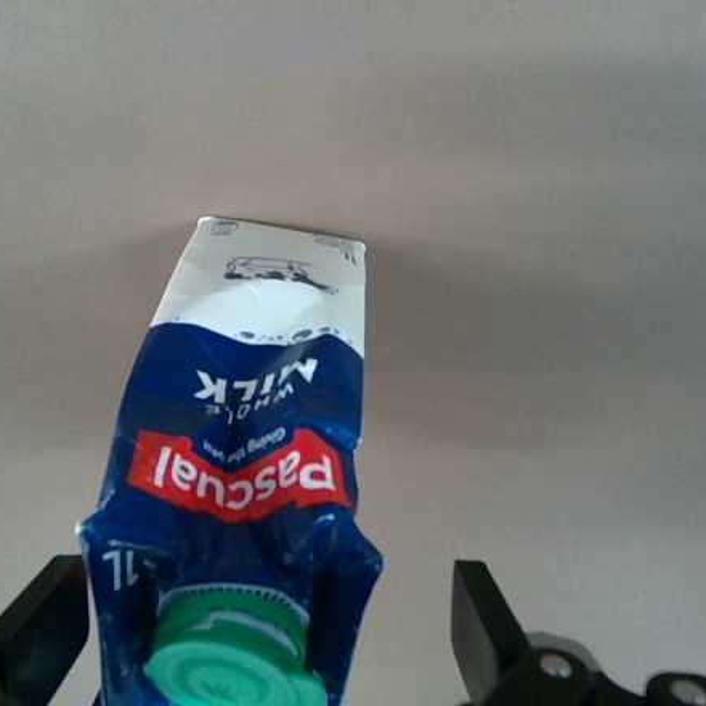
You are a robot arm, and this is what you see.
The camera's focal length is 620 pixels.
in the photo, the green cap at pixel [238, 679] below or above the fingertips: below
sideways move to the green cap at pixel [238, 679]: left: 0.4 centimeters
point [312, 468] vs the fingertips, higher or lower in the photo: higher
